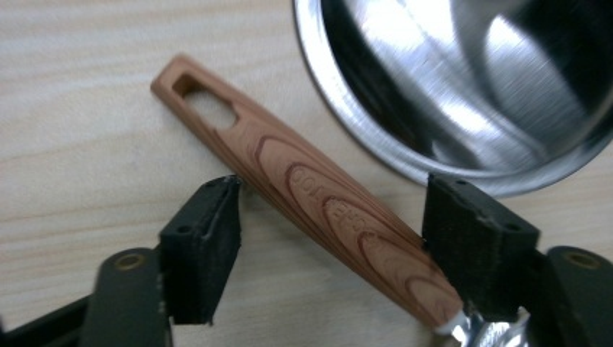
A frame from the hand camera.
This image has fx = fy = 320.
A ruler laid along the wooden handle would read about 12cm.
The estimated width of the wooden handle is 2cm.
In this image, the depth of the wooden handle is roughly 10cm.
